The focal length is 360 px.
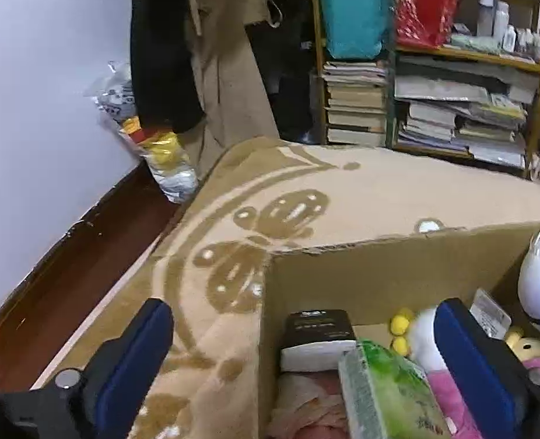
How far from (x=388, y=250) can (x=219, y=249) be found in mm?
229

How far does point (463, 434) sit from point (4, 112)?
107.6 centimetres

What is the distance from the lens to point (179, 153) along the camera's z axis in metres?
1.063

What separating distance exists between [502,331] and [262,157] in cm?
41.6

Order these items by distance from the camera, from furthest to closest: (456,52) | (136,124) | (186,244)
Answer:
(136,124) > (456,52) > (186,244)

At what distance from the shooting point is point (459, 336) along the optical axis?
0.088 m

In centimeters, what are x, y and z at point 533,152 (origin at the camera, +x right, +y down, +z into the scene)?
(80.1, -20.0, 87.0)

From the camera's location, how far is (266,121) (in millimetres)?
1051

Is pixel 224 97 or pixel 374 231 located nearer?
pixel 374 231

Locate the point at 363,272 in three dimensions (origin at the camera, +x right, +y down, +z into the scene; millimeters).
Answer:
(61, 35, 230)

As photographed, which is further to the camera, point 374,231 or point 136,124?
point 136,124

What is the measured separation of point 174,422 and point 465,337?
257mm

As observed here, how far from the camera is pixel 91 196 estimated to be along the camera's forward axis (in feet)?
3.540

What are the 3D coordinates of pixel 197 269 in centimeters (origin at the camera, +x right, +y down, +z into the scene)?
(-7.9, 5.4, 38.5)

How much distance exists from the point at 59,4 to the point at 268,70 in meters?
0.679

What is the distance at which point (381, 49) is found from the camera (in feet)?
2.825

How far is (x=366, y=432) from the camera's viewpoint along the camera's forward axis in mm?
134

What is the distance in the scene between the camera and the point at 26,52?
2.389 ft

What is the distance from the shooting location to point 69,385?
6.8 centimetres

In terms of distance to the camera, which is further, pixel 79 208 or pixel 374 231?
pixel 79 208

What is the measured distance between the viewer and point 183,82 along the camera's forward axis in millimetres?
917

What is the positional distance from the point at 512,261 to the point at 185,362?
28.6cm

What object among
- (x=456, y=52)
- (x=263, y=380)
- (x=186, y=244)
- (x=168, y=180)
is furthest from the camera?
(x=168, y=180)
